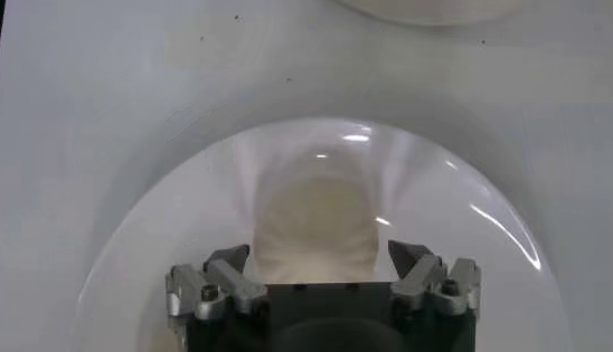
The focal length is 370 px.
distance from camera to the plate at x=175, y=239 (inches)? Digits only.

9.4

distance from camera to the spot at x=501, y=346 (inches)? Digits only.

9.9

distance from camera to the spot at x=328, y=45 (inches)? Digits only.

10.8

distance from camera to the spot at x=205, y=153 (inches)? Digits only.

9.3

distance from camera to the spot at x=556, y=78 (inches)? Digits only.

11.3

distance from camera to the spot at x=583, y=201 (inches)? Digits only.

11.0

